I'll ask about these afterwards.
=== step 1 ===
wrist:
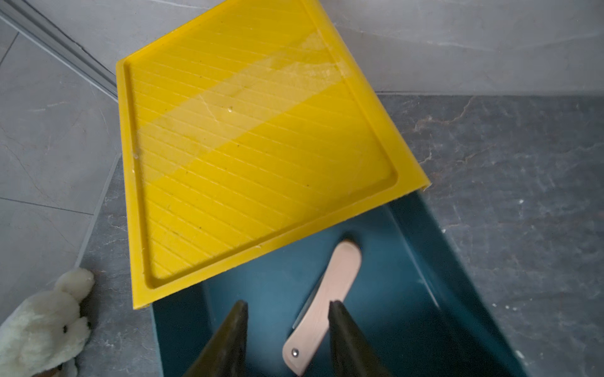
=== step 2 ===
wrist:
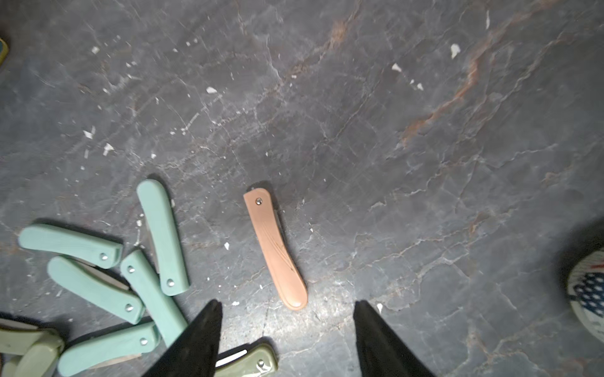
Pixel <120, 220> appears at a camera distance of twenty centimetres.
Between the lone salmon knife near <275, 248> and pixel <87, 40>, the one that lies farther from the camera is pixel <87, 40>.
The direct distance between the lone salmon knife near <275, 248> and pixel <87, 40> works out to twenty-five centimetres.
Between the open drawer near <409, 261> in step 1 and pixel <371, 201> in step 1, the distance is eight centimetres.
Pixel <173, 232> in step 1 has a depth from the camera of fourteen centimetres.
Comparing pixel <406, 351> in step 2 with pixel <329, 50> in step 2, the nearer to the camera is pixel <406, 351> in step 2.
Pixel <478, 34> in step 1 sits twenty-seven centimetres from the camera.
